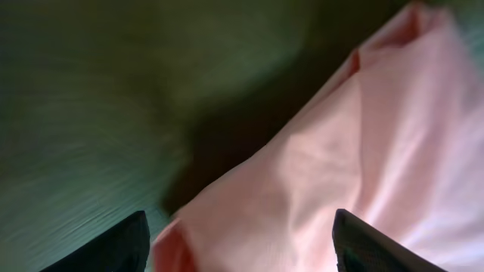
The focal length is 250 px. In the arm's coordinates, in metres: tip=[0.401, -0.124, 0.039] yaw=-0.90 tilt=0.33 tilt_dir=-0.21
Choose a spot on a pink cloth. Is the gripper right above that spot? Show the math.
Pink cloth: pixel (375, 154)
Spot straight below the gripper: (220, 177)
Offset right in the image: about 0.105 m
Offset up in the image: about 0.005 m
Image right, in the arm's axes = (cos(yaw), sin(yaw)) = (cos(-0.90), sin(-0.90)) = (0.622, -0.783)
Image up, in the arm's axes = (-sin(yaw), cos(yaw)) = (0.783, 0.622)
Move = offset right * image right + offset up * image up = 0.105 * (0.622, -0.783) + 0.005 * (0.783, 0.622) = (0.069, -0.079) m
New position = tip + move = (0.401, -0.124) + (0.069, -0.079) = (0.470, -0.203) m
Length of the move = sqrt(0.069^2 + (-0.079)^2) = 0.105 m
Lined up (within 0.02 m)? 0.105 >= 0.02, so no
